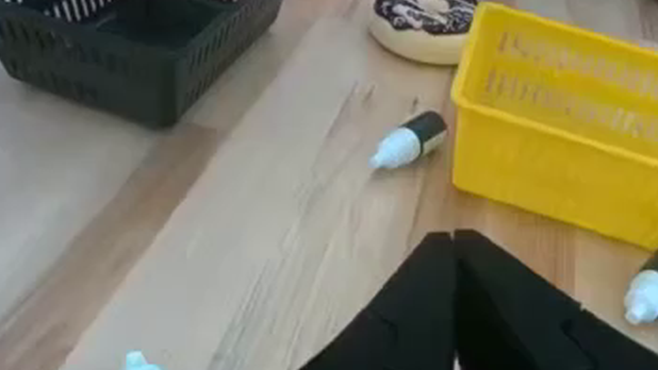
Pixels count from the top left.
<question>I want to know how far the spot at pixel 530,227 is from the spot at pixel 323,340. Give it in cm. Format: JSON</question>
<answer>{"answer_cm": 12.1}</answer>
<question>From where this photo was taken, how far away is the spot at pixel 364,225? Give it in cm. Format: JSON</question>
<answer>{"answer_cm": 27.8}</answer>
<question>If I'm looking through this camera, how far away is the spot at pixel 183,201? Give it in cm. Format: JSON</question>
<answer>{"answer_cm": 27.6}</answer>
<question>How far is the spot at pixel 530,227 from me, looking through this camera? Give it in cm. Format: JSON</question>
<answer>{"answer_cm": 29.0}</answer>
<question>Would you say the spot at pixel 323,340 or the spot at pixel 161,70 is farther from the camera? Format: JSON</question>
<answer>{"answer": "spot at pixel 161,70"}</answer>
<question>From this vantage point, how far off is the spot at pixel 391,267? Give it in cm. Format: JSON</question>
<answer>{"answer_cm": 26.2}</answer>
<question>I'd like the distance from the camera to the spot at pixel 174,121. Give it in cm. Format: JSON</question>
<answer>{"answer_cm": 30.0}</answer>
